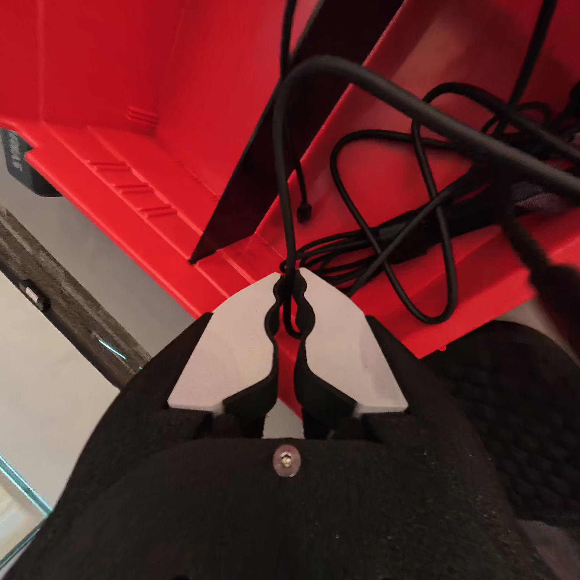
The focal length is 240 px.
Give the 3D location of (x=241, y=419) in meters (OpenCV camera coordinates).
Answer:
(-0.014, 0.037, 0.069)

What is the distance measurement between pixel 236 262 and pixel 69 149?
0.425 feet

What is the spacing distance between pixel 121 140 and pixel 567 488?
432 millimetres

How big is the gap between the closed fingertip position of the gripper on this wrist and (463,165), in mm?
123

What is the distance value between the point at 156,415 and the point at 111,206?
0.146 m

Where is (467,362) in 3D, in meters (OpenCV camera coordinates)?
(0.130, 0.053, 0.178)

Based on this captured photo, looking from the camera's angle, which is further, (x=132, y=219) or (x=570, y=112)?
(x=132, y=219)

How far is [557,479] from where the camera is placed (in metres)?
0.183

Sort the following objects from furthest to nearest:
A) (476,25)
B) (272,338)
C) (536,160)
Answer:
(476,25)
(272,338)
(536,160)

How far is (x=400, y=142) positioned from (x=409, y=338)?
12.4 cm

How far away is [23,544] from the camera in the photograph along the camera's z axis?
57.72 inches

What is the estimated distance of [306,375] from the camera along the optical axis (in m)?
0.072

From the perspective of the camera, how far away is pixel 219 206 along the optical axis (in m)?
0.131

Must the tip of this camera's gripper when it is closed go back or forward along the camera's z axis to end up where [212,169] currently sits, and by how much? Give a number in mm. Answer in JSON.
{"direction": "forward", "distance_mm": 68}

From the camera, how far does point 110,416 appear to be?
6.0cm

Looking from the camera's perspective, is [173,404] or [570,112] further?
[570,112]

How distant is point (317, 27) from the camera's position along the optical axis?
3.60 inches

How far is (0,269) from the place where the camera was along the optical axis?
2136mm

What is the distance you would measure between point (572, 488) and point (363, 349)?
0.808 ft

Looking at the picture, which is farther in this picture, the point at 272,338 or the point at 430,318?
the point at 430,318

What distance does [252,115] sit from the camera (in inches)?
7.10

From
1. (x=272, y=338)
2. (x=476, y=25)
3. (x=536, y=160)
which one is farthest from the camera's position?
(x=476, y=25)

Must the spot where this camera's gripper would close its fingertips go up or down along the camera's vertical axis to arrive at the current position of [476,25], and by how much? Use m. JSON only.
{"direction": "up", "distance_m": 0.125}

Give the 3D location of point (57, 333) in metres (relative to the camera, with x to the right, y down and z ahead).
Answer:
(-2.012, 0.375, 2.106)

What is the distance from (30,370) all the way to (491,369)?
2.799 metres

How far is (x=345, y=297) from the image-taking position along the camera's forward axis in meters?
0.105

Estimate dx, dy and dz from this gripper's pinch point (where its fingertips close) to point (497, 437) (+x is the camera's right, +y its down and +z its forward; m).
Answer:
(0.163, 0.123, 0.045)
